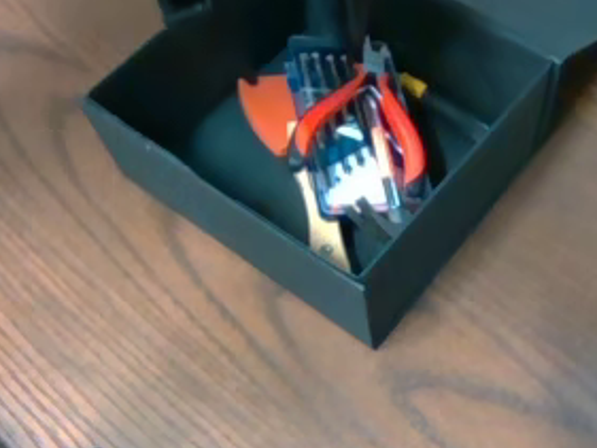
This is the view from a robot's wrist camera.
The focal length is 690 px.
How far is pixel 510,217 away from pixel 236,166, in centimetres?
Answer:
17.9 cm
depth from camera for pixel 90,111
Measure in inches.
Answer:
16.1 in
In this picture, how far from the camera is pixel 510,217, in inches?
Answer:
16.5 in
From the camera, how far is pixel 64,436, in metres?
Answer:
0.387 m
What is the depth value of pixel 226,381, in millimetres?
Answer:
389 mm
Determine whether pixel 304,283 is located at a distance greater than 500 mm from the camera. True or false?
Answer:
false
